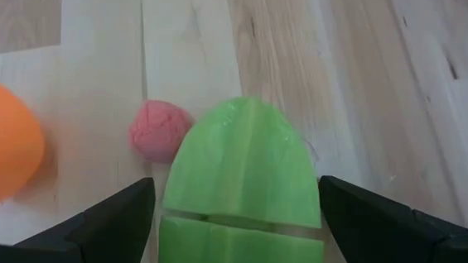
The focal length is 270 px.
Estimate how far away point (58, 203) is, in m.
0.12
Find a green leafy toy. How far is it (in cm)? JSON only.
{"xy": [238, 196], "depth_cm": 7.7}
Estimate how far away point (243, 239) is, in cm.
7.3
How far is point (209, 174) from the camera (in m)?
0.08
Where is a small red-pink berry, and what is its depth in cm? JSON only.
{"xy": [161, 131], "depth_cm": 9.7}
